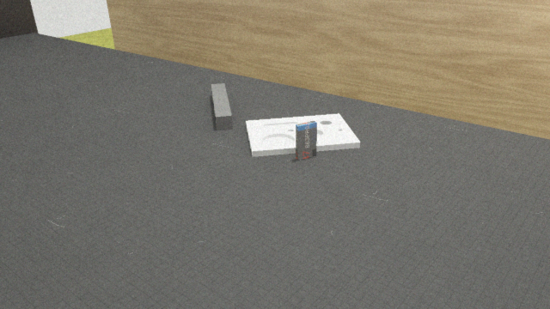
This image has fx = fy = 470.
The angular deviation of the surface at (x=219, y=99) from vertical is 90°.
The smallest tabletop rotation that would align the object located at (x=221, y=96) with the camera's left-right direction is 81°.
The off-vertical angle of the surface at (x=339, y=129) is 89°.
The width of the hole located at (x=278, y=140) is 50 mm.
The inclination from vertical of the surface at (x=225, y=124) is 0°.
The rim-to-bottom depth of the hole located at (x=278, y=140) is 6 mm.
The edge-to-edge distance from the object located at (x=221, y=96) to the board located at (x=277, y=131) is 22 mm.
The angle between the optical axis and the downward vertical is 65°.
